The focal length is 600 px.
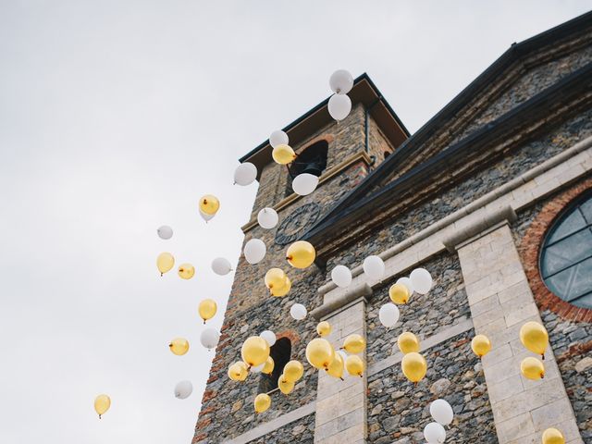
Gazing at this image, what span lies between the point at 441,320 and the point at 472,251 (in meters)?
1.07

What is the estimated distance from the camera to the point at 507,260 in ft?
24.3

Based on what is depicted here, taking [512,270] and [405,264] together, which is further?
[405,264]

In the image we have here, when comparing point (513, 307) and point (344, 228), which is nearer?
point (513, 307)

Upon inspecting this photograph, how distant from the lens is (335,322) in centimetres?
886

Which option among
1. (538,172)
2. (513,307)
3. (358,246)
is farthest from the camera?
(358,246)

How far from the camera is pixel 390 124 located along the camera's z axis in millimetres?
17234

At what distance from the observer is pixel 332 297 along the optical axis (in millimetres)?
9305

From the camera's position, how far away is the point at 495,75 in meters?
10.9

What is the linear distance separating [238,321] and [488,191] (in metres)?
5.45

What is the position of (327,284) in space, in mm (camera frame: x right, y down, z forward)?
(509, 996, 9625)

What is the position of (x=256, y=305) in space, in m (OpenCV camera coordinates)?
(-0.76, 1.61, 11.61)

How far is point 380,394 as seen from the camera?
7.39m

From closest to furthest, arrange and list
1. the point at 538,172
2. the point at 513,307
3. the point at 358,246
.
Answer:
the point at 513,307
the point at 538,172
the point at 358,246

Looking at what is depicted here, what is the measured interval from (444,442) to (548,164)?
13.0 ft

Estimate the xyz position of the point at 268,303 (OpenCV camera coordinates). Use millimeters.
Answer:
(-514, 1541, 11352)

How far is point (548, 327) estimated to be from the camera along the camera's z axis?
639cm

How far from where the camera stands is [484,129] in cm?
908

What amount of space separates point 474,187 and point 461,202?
30 cm

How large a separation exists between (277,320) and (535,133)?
523cm

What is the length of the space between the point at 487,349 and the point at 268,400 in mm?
2880

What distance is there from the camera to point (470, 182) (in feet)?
29.7

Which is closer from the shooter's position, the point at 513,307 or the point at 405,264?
the point at 513,307
